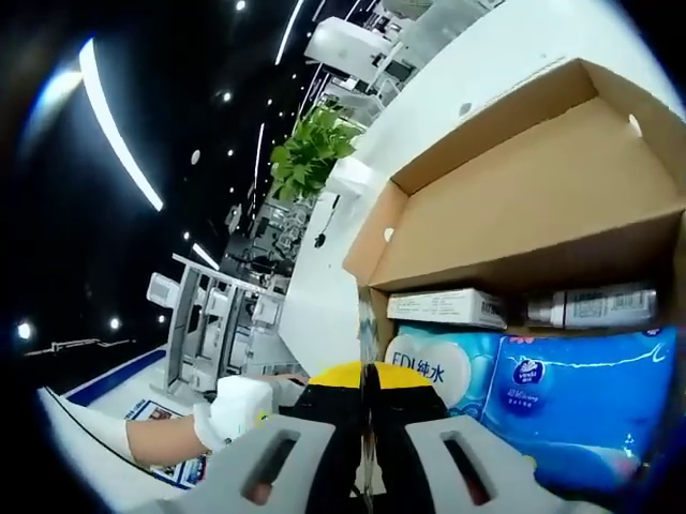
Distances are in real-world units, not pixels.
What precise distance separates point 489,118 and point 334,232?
0.78 meters

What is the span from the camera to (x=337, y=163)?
665mm

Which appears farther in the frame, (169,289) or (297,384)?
(169,289)

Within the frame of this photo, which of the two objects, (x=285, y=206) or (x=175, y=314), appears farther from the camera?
(x=285, y=206)

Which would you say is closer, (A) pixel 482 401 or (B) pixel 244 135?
(A) pixel 482 401

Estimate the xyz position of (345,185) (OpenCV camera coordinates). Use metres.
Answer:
(-0.050, -0.255, 0.725)

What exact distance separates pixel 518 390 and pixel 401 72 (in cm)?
472.9

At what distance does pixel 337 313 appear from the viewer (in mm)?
586

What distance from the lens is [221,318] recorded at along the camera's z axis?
2.07m

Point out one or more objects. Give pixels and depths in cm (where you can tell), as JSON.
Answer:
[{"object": "box lid", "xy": [536, 182], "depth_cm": 11.8}, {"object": "white carton", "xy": [445, 307], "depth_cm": 17.9}, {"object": "plant", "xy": [311, 150], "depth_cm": 63.0}, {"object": "small bottle", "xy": [595, 307]}]

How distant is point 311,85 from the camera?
454.7 centimetres

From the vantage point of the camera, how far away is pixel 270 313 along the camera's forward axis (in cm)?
230.6

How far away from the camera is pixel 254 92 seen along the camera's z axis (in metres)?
3.07

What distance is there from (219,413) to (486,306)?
253 mm

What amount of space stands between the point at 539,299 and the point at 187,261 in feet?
8.08

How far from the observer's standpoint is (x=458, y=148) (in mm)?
218

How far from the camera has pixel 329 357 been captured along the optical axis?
0.53 metres

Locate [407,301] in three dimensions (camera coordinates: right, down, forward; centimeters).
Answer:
(4.9, 4.1, 22.8)
